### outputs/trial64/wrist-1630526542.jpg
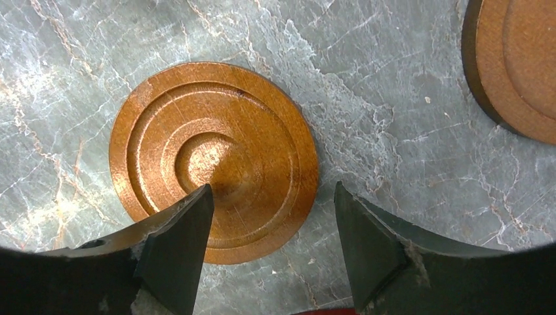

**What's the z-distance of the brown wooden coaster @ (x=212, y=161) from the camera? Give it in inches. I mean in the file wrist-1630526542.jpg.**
5.9 inches

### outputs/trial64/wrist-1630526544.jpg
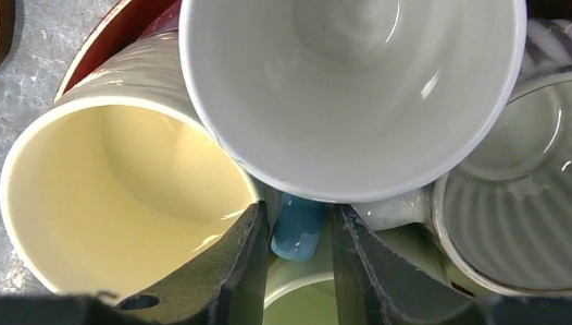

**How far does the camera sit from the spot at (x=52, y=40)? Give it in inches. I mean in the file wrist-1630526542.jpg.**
5.6 inches

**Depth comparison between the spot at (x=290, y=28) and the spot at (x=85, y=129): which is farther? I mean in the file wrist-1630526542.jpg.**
The spot at (x=85, y=129)

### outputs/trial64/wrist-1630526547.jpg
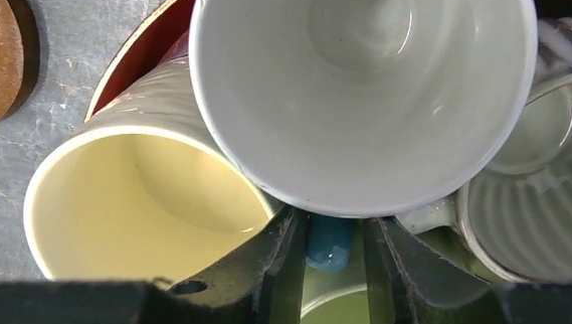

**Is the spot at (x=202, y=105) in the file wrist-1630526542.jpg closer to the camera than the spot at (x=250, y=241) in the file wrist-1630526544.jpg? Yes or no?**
No

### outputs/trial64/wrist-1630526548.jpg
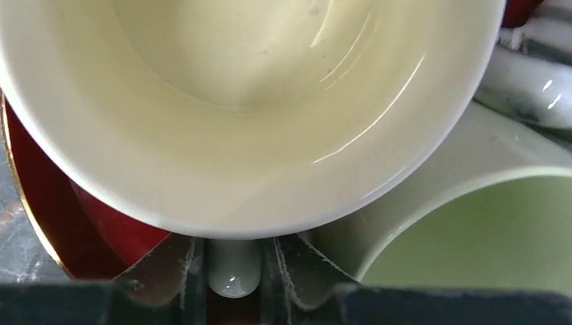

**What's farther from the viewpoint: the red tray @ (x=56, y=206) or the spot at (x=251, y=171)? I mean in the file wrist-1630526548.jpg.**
The red tray @ (x=56, y=206)

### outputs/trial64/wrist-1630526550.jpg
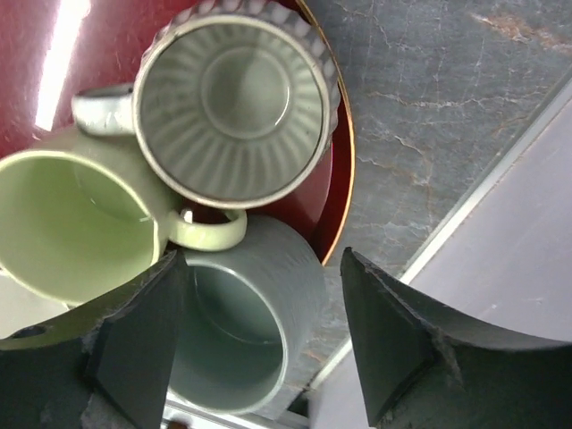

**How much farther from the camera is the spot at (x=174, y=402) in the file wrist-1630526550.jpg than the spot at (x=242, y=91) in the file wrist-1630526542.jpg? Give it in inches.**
9.4 inches

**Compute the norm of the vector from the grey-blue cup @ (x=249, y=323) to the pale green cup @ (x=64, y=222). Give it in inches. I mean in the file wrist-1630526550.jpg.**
5.4 inches

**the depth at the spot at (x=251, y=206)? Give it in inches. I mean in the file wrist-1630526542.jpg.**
6.0 inches

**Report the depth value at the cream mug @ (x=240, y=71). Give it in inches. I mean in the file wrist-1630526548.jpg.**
5.3 inches

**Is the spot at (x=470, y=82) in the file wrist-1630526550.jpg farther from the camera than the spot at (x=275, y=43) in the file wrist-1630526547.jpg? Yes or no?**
Yes

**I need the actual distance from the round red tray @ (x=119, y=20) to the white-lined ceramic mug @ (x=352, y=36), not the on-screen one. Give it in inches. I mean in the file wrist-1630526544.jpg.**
3.9 inches

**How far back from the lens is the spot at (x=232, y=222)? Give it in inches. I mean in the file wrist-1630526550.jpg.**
7.7 inches

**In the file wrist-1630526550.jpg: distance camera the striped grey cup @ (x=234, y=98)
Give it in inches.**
8.6 inches

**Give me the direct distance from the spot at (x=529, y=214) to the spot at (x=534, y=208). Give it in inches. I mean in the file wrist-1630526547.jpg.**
0.2 inches

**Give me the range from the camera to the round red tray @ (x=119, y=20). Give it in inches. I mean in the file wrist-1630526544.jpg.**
7.8 inches

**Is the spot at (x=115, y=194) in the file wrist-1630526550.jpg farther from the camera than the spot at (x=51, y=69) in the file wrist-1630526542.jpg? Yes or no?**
Yes

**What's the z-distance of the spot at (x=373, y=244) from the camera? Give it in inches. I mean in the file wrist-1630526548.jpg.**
4.3 inches

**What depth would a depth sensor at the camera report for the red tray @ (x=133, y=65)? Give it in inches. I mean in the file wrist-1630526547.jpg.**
7.9 inches

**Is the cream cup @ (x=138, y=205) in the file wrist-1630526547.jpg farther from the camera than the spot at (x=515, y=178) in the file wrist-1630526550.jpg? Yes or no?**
No

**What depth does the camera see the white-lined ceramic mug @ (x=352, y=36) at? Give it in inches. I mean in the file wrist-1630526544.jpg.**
7.5 inches

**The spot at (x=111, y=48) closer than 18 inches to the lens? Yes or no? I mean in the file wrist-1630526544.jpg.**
Yes

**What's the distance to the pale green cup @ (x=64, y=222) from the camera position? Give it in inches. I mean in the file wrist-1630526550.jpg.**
8.9 inches

